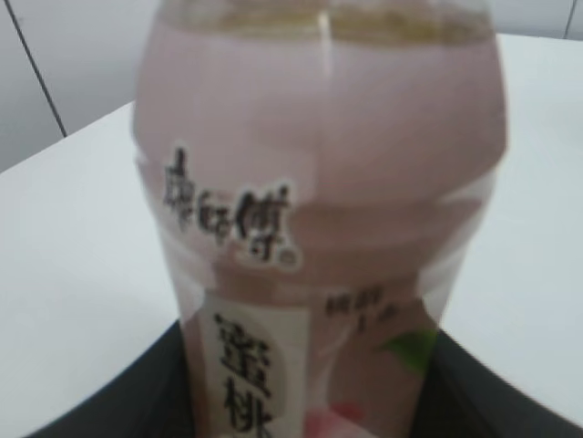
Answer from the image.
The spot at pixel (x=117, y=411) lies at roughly 72 mm from the camera.
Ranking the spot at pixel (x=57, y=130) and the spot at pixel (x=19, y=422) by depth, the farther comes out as the spot at pixel (x=57, y=130).
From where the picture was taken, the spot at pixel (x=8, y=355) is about 234 mm away.
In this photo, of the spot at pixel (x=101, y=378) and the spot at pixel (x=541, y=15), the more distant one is the spot at pixel (x=541, y=15).
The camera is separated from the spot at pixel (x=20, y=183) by 352 mm.
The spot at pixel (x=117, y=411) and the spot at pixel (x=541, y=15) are 655 mm apart.
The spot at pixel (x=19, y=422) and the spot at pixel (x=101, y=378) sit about 38 mm from each other.
